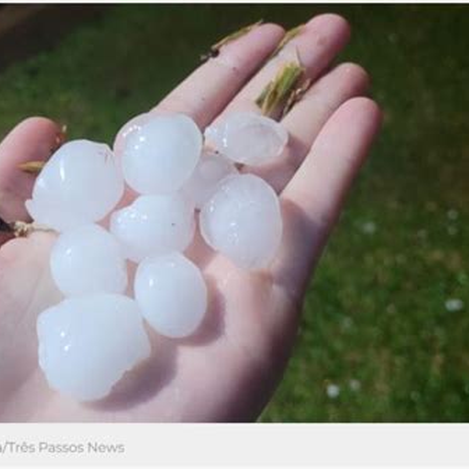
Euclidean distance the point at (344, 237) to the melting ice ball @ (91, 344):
22.6 centimetres.
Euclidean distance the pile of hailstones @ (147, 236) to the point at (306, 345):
17.1 centimetres.
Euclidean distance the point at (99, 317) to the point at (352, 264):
21.0 centimetres.
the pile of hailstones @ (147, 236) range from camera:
42.9 centimetres.
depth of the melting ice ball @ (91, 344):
40.9 centimetres.
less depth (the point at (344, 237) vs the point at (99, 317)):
The point at (99, 317).
